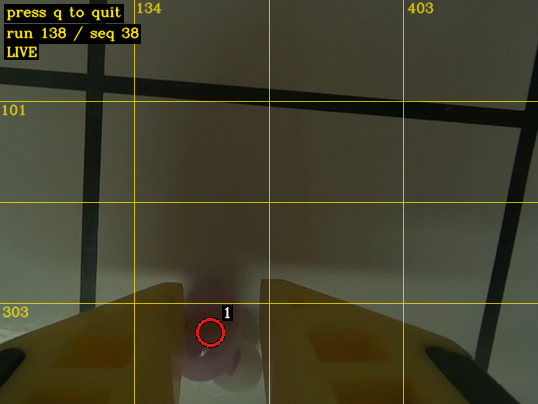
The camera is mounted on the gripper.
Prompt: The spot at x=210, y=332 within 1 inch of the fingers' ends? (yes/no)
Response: yes

